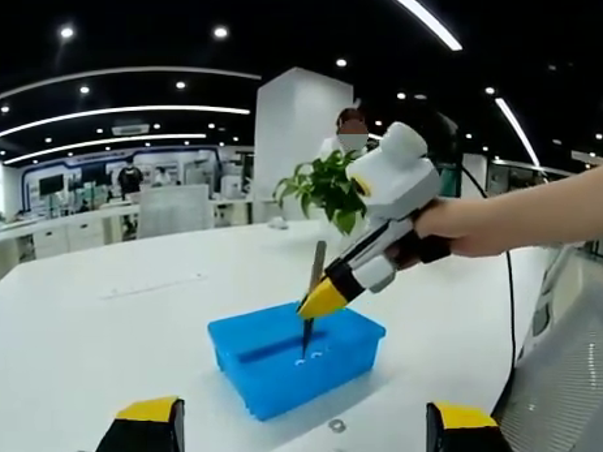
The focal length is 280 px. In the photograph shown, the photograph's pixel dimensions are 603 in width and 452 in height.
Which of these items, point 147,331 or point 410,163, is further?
point 147,331

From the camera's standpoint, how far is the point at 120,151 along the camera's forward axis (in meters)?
4.178

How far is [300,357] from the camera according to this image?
0.988 ft

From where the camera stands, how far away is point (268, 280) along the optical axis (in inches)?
22.36

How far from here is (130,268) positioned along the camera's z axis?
0.613m

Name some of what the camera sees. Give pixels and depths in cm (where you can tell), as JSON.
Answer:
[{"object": "white table", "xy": [72, 348]}, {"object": "blue container", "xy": [293, 354]}, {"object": "mesh chair", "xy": [586, 386]}, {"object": "potted plant", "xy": [326, 185], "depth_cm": 78.2}]

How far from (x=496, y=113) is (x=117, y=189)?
637.7cm

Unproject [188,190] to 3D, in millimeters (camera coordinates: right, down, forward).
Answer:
(-691, -233, 1585)

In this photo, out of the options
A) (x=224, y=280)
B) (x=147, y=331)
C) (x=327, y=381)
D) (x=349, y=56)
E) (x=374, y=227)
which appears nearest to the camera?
(x=327, y=381)

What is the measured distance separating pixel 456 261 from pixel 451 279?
0.700ft

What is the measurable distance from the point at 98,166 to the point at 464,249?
5506 mm

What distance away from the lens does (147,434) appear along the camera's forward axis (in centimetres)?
6.1

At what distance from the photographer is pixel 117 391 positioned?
20.9 centimetres

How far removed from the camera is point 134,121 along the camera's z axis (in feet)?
13.691

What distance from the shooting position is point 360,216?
2.548ft

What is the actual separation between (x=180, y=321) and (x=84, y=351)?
0.165 m

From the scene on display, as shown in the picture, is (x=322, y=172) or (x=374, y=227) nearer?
(x=374, y=227)

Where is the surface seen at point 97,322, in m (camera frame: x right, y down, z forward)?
(-0.342, 0.143, 0.342)
